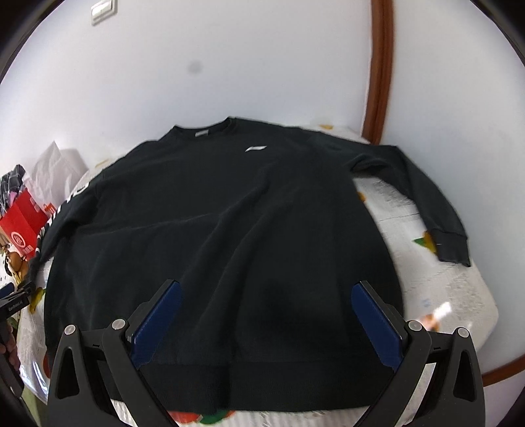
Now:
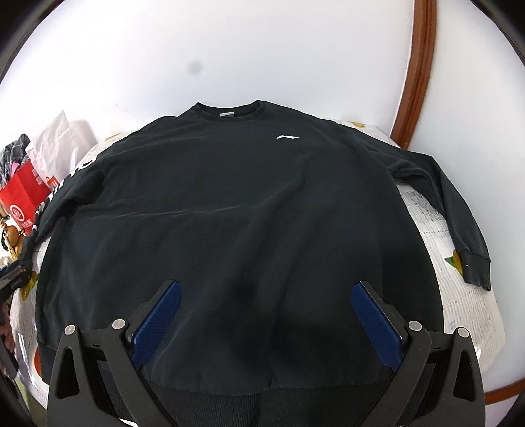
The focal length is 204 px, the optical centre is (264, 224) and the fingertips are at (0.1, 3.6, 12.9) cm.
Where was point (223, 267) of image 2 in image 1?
[196, 264]
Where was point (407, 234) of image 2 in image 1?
[363, 220]
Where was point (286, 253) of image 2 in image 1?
[248, 248]
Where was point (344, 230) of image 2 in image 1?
[301, 224]
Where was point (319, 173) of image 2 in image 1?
[280, 177]
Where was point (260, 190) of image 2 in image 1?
[228, 198]
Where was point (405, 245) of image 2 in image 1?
[360, 231]
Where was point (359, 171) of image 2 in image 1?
[318, 171]
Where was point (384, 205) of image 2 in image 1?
[340, 198]
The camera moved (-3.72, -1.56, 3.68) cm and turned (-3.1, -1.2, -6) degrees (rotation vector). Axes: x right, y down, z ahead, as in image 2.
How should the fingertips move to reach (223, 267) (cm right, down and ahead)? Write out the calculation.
In image 1: (196, 264)
Lens distortion: too large to triangulate
Depth by eye ~ 17.7 cm
Right of the camera ~ -3.7 cm
Down from the camera ~ 3.8 cm
Offset = (right, down, depth) - fingertips = (-3.7, 3.8, 17.7) - (0.1, 3.6, 12.9) = (-3.8, 0.2, 4.8) cm
Between the fingers? no
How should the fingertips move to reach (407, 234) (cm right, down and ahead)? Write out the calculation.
In image 1: (363, 220)
Lens distortion: too large to triangulate
Depth by eye ~ 19.3 cm
Right of the camera ~ 16.5 cm
Down from the camera ~ 1.1 cm
Offset = (right, down, depth) - fingertips = (16.5, 1.1, 19.3) - (0.1, 3.6, 12.9) = (16.4, -2.5, 6.4) cm
Between the fingers? no
